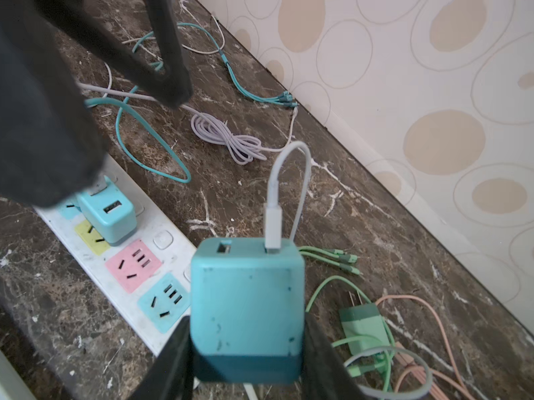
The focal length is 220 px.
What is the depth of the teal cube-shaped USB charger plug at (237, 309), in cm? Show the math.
Actual size ≈ 3.8 cm
Edges: (191, 309), (304, 311)
Size in pixels = √((304 − 191)² + (311 − 309)²) = 113 px
Depth = focal length × actual size ÷ size in pixels = 220 × 3.8 ÷ 113 = 7.4 cm
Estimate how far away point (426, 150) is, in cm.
39.4
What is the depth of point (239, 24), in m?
0.53
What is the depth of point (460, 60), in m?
0.32
